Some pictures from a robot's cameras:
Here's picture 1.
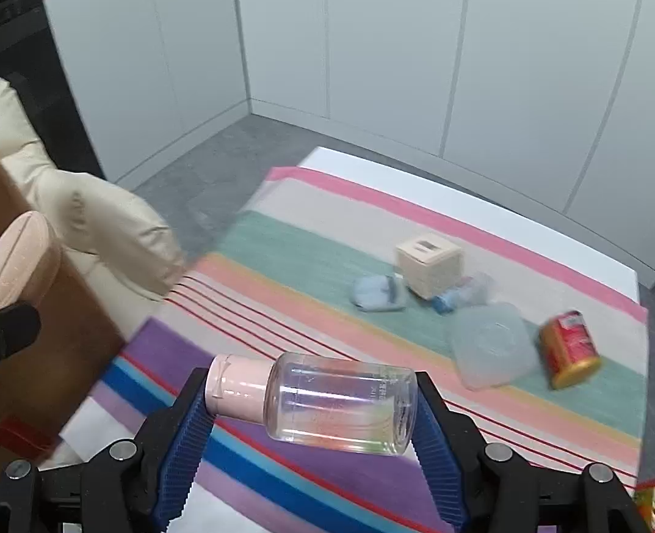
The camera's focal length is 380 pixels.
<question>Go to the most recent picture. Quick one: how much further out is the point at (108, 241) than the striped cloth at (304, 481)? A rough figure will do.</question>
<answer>15 centimetres</answer>
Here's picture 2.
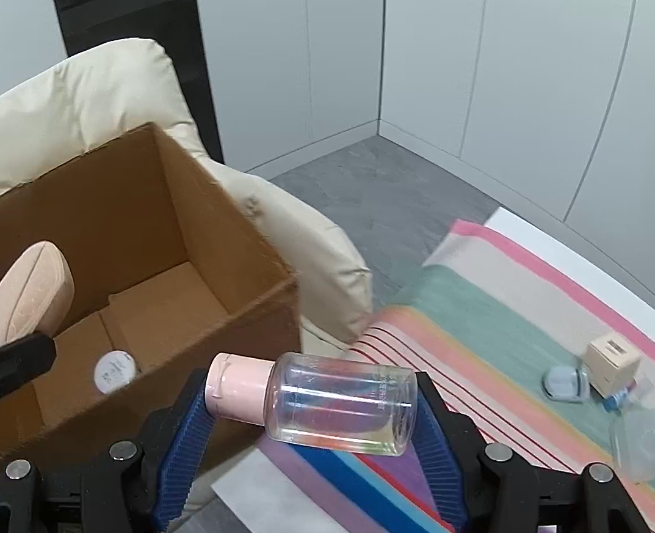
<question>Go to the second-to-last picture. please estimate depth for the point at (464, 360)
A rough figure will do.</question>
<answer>34 centimetres</answer>
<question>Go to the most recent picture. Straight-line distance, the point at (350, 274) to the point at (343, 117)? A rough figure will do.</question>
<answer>121 centimetres</answer>
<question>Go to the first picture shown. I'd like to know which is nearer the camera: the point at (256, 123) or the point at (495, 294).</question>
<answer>the point at (495, 294)</answer>
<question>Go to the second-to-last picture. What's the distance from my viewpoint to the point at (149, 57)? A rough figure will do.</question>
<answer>104 centimetres</answer>
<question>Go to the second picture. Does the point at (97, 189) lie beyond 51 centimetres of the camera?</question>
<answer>no</answer>
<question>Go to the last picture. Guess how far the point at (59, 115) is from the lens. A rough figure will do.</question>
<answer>43 centimetres</answer>
